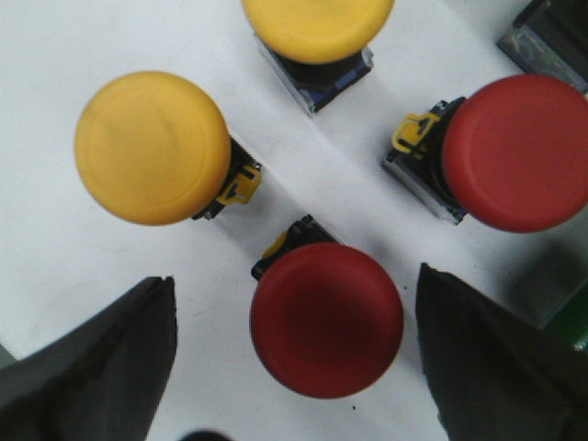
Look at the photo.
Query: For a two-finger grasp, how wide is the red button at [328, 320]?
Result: around 3.8 cm
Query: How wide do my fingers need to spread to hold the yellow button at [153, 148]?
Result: around 3.7 cm
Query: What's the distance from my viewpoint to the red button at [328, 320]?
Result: around 11.1 cm
